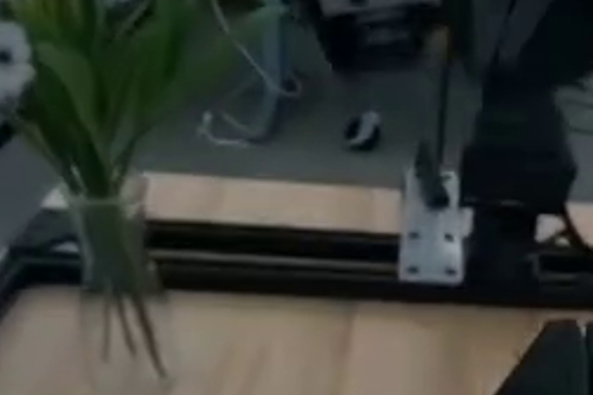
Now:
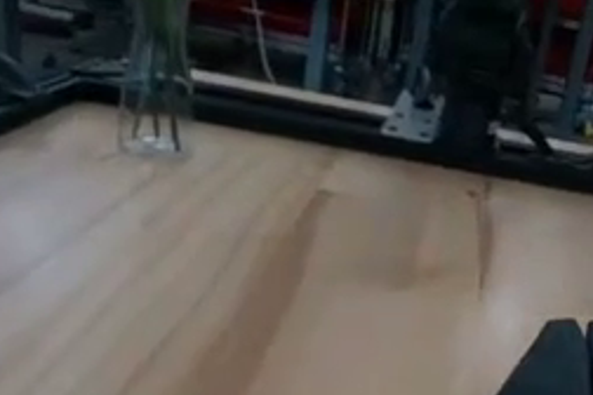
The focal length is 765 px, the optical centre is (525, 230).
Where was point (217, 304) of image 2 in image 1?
out of view
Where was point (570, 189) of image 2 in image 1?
out of view
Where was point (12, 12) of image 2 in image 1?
out of view
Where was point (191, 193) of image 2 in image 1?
out of view
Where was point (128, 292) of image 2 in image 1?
out of view
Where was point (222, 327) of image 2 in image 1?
out of view
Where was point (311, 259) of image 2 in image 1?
out of view
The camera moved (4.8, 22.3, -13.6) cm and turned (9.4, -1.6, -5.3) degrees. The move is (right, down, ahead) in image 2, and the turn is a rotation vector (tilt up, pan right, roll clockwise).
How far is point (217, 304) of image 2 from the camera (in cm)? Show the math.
Same point in image 1: out of view, so can't triangulate
Estimated depth ≈ 43.6 cm
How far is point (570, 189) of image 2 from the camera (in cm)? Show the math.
Same point in image 1: out of view, so can't triangulate
Estimated depth ≈ 76.2 cm
